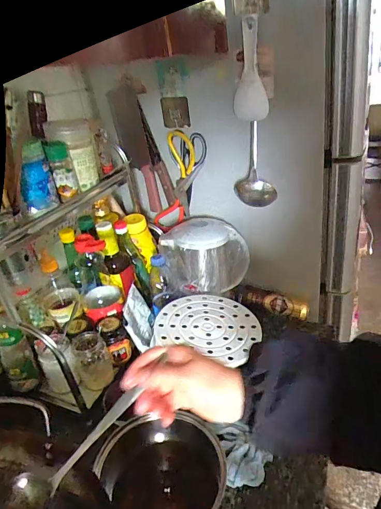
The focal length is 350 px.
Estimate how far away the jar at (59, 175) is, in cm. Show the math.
Endpoints: (52, 141), (70, 198)
True span: about 11.8 cm
Span in the image = sqrt((70 - 52)^2 + (198 - 141)^2) = 60 px
Distance = focal length * true span / span in the image = 350 * 11.8 / 60 = 68.8 cm
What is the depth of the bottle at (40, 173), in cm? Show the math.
Endpoints: (24, 144), (45, 212)
True span: about 12.9 cm
Span in the image = sqrt((45 - 24)^2 + (212 - 144)^2) = 71 px
Distance = focal length * true span / span in the image = 350 * 12.9 / 71 = 63.6 cm
